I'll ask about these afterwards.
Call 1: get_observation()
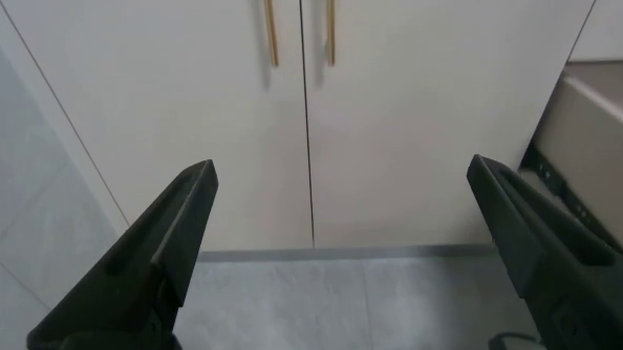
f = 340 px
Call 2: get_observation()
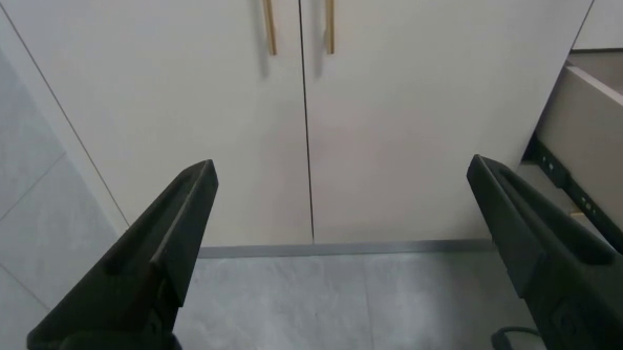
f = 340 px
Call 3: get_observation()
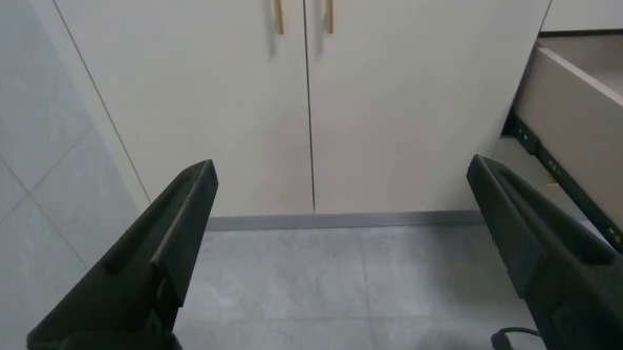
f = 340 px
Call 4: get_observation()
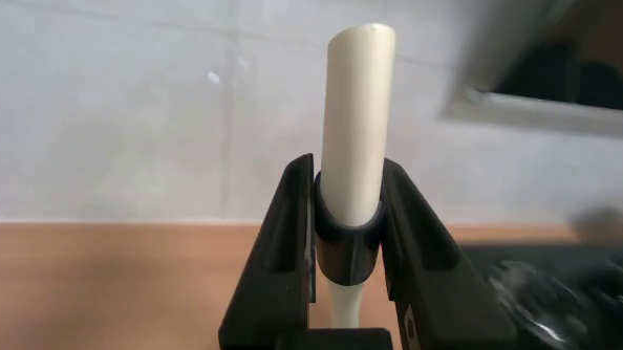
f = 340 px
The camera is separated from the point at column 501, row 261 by 0.865 m.
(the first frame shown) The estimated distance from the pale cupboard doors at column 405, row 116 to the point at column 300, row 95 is 0.186 m.
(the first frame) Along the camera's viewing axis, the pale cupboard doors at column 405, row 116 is 0.597 m out.
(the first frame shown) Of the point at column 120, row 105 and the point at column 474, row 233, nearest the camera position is the point at column 120, row 105.
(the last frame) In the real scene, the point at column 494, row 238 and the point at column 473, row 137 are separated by 0.362 m, point to point.
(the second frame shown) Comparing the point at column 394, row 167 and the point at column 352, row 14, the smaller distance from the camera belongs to the point at column 352, row 14.
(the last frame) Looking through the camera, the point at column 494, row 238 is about 0.958 m away.
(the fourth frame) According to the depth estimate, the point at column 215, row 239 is 0.709 m from the camera.
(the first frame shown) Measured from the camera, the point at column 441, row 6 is 0.478 m away.
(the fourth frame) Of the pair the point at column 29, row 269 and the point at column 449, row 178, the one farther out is the point at column 449, row 178.
